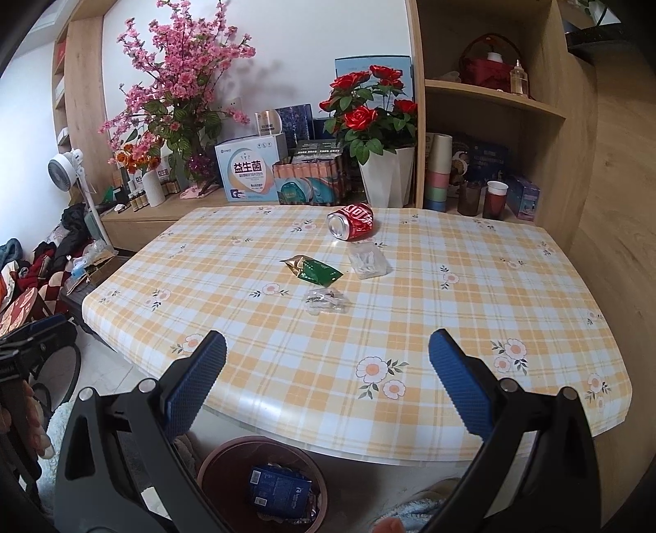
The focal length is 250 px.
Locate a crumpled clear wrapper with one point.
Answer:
(326, 300)

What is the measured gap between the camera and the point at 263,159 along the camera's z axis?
79.0cm

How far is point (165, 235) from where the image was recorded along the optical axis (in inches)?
26.80

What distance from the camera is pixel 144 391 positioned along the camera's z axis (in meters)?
0.06

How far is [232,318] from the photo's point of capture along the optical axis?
38.1 centimetres

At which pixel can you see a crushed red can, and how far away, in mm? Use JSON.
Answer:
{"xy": [351, 221], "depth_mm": 523}

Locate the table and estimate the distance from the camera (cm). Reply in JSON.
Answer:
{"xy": [451, 311], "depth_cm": 35.2}

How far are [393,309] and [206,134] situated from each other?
1243 mm

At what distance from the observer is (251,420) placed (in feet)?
0.82

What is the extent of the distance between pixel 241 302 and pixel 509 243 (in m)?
0.60

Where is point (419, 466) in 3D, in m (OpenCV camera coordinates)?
(0.098, 0.220, 0.193)

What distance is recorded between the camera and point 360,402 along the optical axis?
25.6 centimetres

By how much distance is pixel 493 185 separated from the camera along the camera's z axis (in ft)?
1.93

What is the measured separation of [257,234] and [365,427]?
0.51 meters

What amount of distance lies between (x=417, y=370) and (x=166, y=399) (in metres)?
0.29

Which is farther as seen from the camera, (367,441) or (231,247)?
(231,247)

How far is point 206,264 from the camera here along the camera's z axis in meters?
0.52

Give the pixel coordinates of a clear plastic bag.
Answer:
(367, 262)

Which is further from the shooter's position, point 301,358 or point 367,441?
point 301,358

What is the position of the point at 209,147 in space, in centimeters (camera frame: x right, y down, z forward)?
(-57.3, -55.3, 103.0)

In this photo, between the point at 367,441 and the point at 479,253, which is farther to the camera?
the point at 479,253
